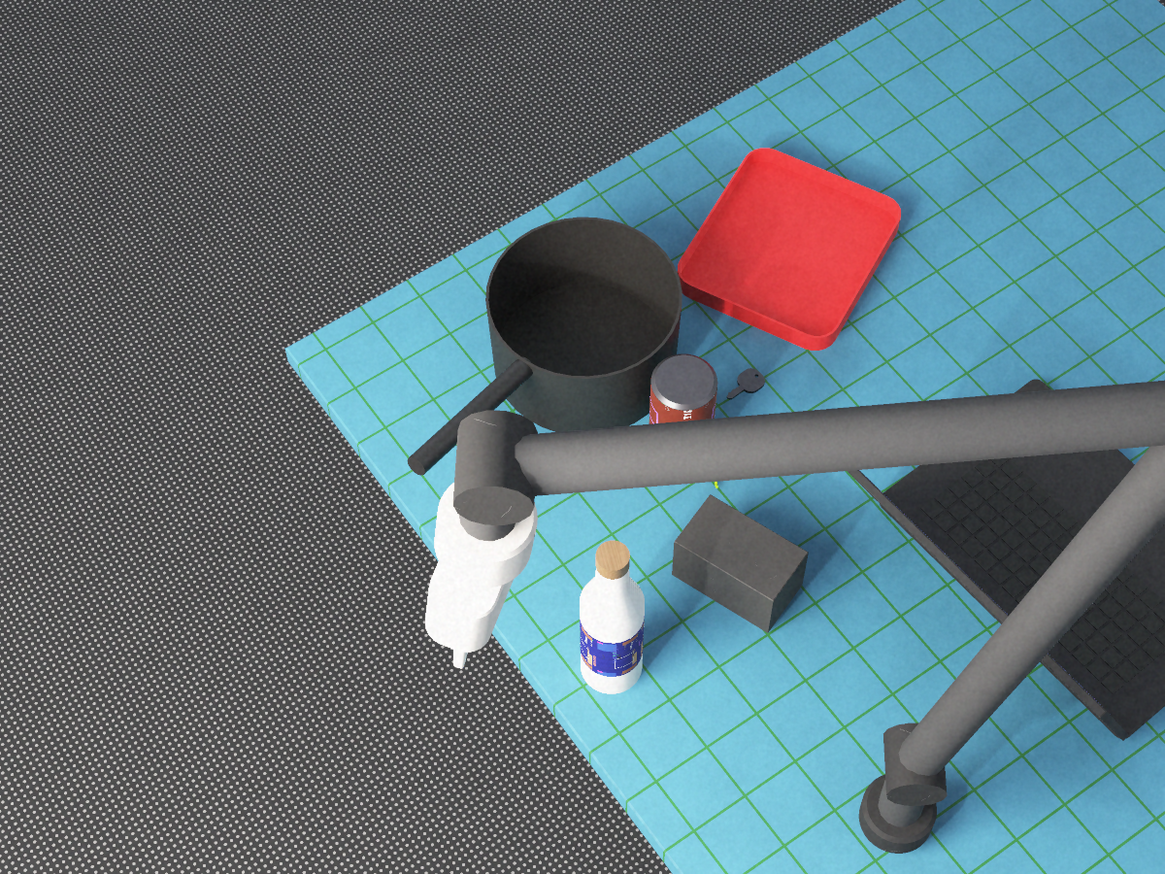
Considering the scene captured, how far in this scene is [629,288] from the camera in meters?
2.19

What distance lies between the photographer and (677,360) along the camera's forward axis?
2.01 meters

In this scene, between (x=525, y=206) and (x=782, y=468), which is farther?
(x=525, y=206)

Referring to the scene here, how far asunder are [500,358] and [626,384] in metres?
0.14

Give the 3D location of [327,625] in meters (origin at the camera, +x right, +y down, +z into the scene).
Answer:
(-0.361, 0.268, 2.874)

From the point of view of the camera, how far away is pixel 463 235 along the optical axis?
3.23 m

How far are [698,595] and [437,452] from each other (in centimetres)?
30.1

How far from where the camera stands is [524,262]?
7.000ft

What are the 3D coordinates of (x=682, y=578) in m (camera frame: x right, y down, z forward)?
(0.099, 0.140, 2.015)

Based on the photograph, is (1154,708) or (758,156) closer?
(1154,708)

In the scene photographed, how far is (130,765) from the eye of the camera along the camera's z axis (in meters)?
2.77

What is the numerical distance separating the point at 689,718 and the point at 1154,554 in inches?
19.58

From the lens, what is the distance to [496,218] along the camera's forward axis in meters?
3.24

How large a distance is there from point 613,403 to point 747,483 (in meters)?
0.16

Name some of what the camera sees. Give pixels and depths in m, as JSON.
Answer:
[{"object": "box", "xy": [739, 563], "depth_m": 1.950}, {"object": "laptop", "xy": [1021, 540], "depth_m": 2.027}]

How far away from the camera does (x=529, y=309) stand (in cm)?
218.6

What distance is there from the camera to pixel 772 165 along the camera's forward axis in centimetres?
228.6
